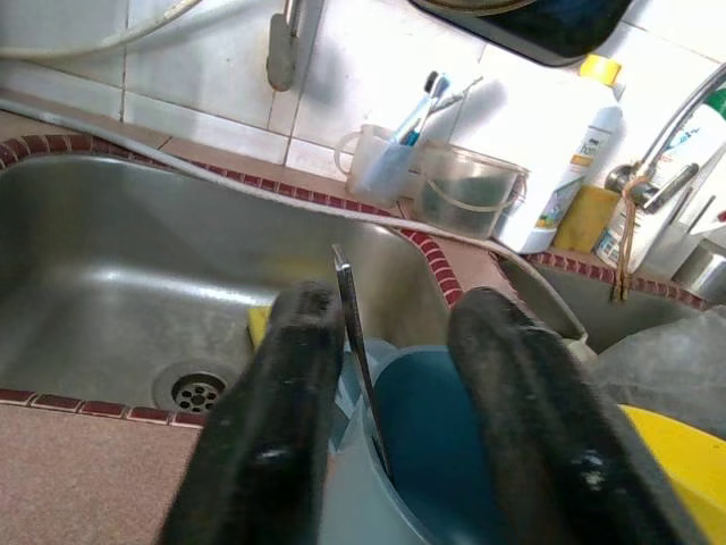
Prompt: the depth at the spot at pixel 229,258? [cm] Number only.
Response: 54.1

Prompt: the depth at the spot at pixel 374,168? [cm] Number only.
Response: 53.0

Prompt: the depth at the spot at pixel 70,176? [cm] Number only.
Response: 44.4

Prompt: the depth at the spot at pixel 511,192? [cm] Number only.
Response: 53.9

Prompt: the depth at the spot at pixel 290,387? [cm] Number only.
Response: 6.6

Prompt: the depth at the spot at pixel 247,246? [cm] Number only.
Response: 53.6

